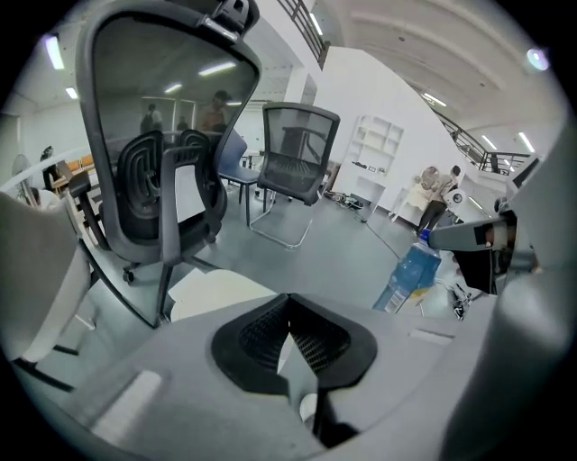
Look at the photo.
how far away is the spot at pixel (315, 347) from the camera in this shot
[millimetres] 74
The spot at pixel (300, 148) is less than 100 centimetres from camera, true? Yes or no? yes
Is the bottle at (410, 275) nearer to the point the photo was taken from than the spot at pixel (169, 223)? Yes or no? yes
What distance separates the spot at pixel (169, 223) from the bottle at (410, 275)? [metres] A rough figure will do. 0.54
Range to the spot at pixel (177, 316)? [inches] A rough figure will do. 9
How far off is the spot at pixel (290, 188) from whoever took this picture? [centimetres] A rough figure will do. 93
